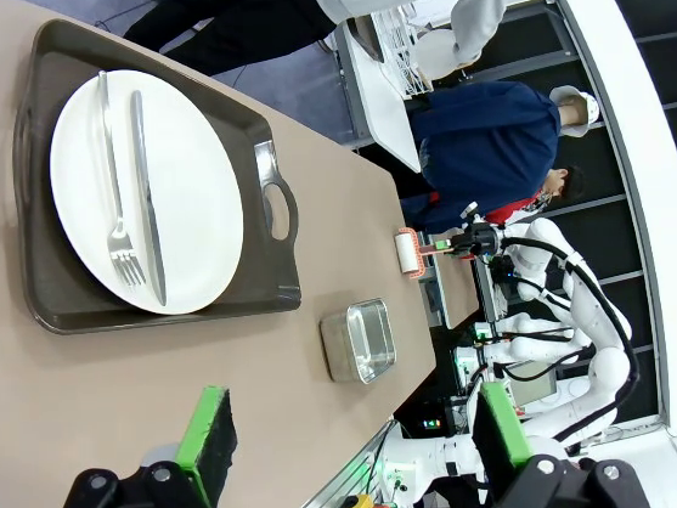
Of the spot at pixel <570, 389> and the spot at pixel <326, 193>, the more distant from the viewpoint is the spot at pixel <570, 389>.
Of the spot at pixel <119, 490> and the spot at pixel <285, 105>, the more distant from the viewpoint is the spot at pixel <285, 105>.
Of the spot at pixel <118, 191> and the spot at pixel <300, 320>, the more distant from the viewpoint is the spot at pixel <300, 320>.
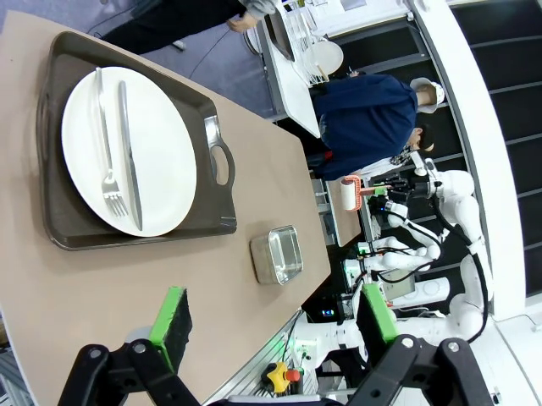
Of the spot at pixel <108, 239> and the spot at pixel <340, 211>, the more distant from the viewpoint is the spot at pixel <340, 211>.
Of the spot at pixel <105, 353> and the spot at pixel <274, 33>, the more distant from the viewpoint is the spot at pixel <274, 33>.
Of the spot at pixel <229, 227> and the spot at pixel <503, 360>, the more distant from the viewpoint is the spot at pixel <503, 360>.
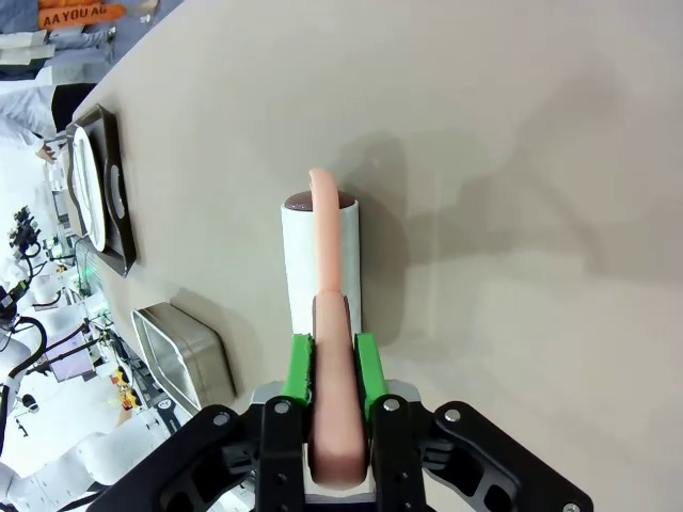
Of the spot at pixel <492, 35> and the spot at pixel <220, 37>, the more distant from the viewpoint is the spot at pixel <220, 37>.
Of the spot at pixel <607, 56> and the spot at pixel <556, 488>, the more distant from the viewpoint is the spot at pixel <607, 56>.
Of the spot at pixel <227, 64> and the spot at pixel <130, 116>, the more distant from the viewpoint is the spot at pixel <130, 116>.
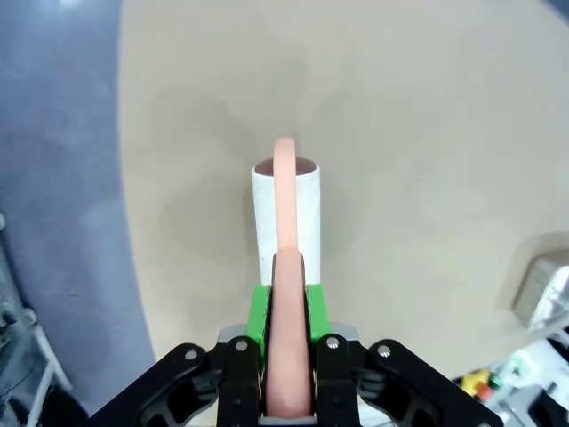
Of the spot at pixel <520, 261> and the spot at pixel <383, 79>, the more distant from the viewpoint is the spot at pixel <520, 261>.
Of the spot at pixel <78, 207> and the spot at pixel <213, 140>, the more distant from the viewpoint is the spot at pixel <78, 207>.
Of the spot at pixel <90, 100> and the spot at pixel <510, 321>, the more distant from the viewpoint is the spot at pixel <90, 100>.
